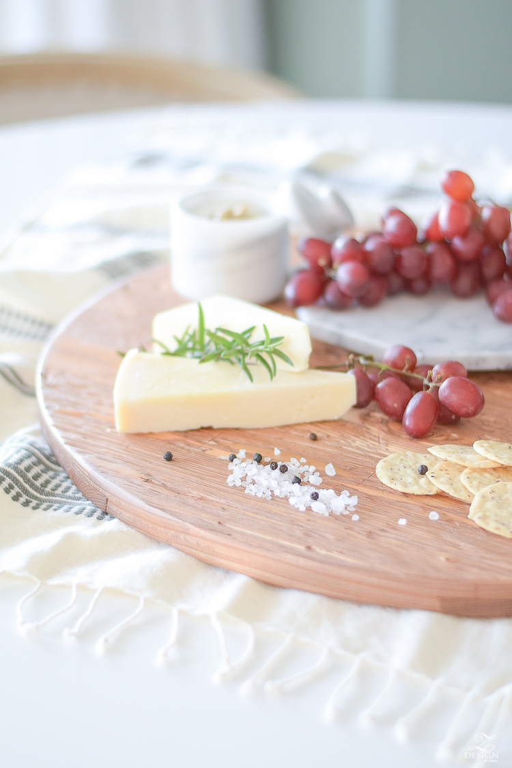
> Does the small white ceramic bowl located at x=229, y=246 measure less than 4.2 cm from side to side?
a: No
b: Yes
a
> Could you tell me how far apart the fresh rosemary sprig located at x=228, y=347 and the bunch of red grapes located at x=416, y=390 really are?
a: 10.6 cm
b: 5.5 cm
a
> What's the straight distance from the small white ceramic bowl located at x=229, y=246 over to the round cracker located at x=461, y=456?
a: 6.6 cm
b: 3.6 cm
c: 12.1 cm
d: 22.3 cm
d
> what is distance of the pile of coarse salt located at x=286, y=484 to the camera
a: 53.6 cm
b: 27.6 cm
a
> Before I go further, how long is the pile of coarse salt located at x=286, y=484?
a: 11.2 cm
b: 6.9 cm
b
